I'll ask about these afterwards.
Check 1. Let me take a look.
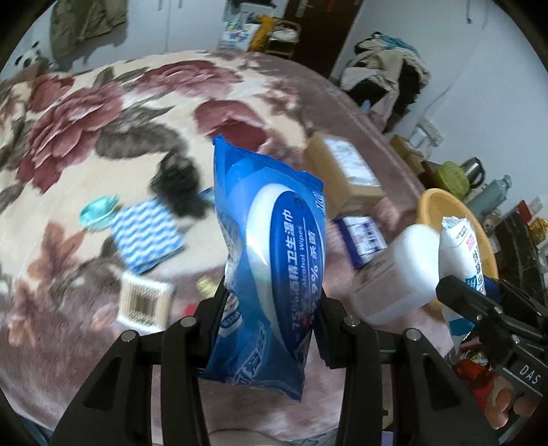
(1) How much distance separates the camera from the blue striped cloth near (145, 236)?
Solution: 246mm
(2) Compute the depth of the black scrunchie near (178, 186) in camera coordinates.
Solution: 273mm
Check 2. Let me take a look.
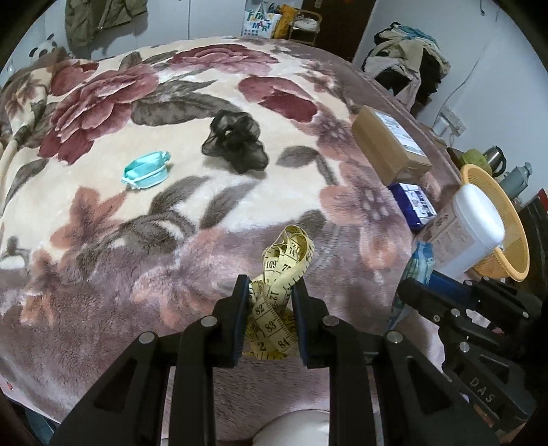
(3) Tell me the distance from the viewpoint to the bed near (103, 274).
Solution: 197mm
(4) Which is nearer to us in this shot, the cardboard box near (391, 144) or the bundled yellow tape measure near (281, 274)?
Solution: the bundled yellow tape measure
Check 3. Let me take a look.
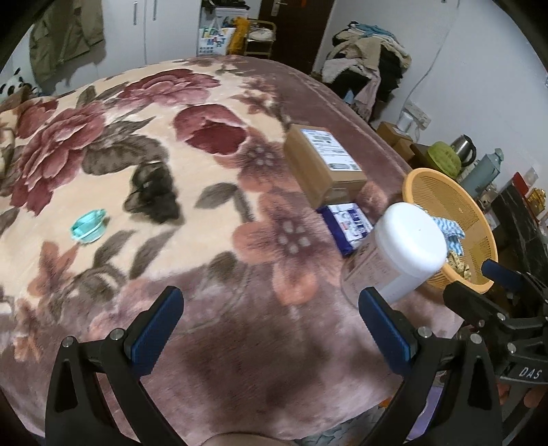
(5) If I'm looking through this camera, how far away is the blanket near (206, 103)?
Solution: 505mm
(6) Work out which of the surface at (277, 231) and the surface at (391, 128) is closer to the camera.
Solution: the surface at (277, 231)
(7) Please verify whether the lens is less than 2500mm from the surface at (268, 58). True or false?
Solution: true
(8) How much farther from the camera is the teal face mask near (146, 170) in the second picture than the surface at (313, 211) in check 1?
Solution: 155mm
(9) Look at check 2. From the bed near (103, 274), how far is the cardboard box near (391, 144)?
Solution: 490mm
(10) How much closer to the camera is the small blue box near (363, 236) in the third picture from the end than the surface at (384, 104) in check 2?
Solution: 174mm
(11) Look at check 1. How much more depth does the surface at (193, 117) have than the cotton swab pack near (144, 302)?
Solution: 220mm
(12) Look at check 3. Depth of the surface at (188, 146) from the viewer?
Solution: 385mm
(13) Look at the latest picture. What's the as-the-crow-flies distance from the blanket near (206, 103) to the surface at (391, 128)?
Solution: 1391mm
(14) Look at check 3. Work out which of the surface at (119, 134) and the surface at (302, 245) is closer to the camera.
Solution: the surface at (302, 245)
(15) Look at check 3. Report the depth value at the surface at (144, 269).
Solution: 256mm
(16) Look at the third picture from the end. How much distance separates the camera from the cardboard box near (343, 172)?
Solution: 341mm
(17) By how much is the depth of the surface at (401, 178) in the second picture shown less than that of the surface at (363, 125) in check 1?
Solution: 268mm
